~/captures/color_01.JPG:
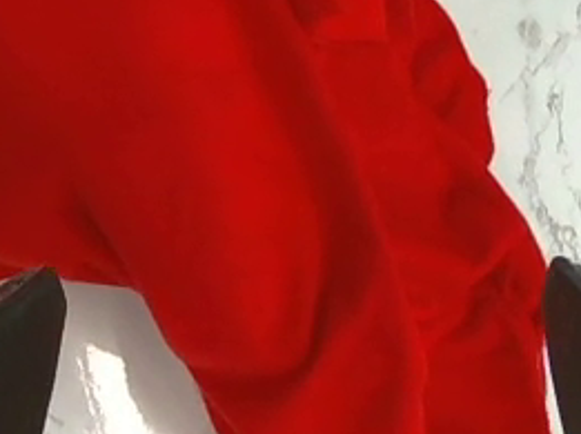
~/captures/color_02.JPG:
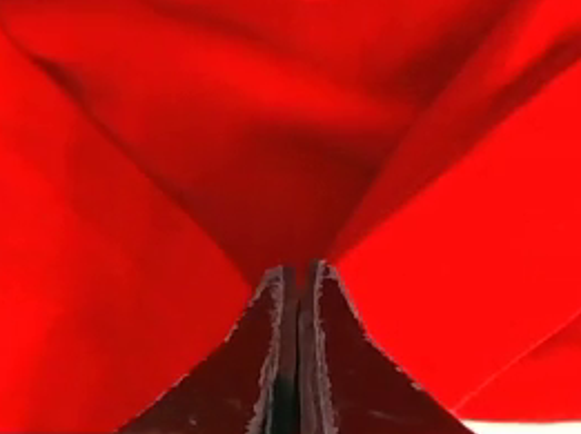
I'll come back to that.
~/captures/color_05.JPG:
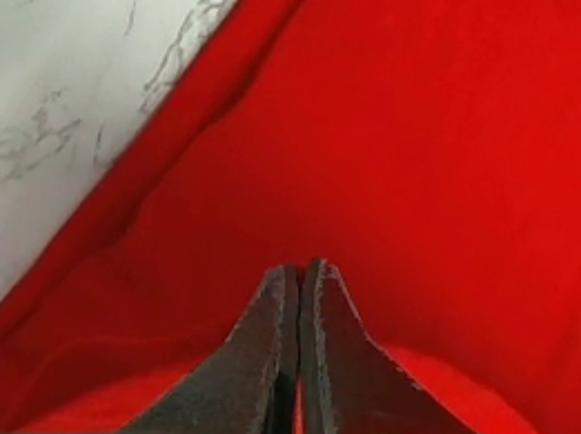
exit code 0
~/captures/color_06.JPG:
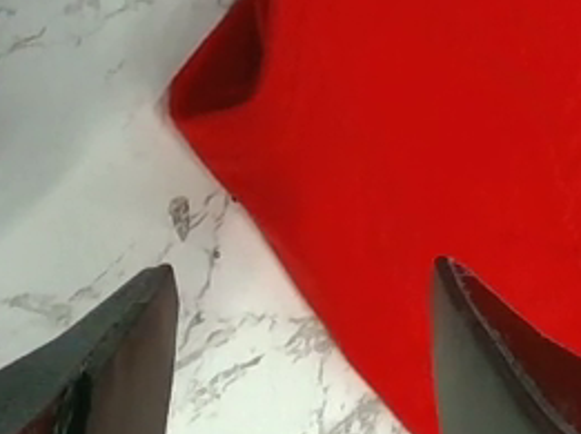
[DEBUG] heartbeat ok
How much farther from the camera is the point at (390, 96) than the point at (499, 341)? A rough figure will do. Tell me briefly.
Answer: Depth difference is 136 millimetres.
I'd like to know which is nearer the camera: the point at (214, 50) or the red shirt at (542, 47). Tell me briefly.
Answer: The point at (214, 50) is nearer the lens.
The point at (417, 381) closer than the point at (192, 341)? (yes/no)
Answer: no
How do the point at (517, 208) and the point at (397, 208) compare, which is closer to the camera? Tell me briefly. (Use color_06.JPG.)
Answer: That would be the point at (397, 208).
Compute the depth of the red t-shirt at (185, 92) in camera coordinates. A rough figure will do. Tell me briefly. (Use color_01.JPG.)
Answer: 211 millimetres or so.
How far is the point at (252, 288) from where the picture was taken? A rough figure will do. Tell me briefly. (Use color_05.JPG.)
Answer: Its depth is about 245 millimetres.
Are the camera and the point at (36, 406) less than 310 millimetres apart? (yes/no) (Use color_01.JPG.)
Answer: yes
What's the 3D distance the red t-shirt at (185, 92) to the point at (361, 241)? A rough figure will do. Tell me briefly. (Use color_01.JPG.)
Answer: Just about 59 millimetres.
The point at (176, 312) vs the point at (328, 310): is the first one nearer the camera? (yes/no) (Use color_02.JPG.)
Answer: no
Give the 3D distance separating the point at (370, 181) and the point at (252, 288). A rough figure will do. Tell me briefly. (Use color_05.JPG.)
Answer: Roughly 56 millimetres in a straight line.
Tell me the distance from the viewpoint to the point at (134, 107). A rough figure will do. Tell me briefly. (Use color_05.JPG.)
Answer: Approximately 205 millimetres.
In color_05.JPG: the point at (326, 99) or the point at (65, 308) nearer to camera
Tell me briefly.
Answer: It's the point at (65, 308).
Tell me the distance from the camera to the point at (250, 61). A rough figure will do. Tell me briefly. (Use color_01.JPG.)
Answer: The point at (250, 61) sits about 224 millimetres away.
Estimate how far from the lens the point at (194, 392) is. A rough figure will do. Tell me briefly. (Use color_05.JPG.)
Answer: Looks like 92 millimetres.
